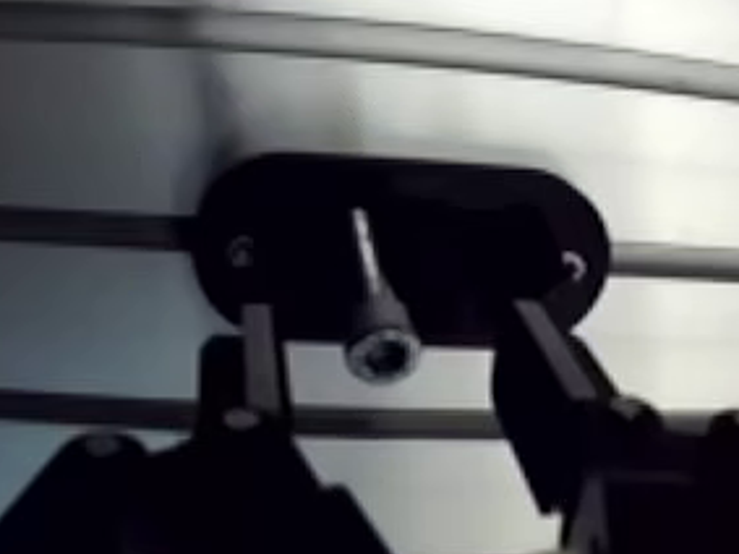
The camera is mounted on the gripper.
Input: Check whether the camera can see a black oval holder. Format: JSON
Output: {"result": true}
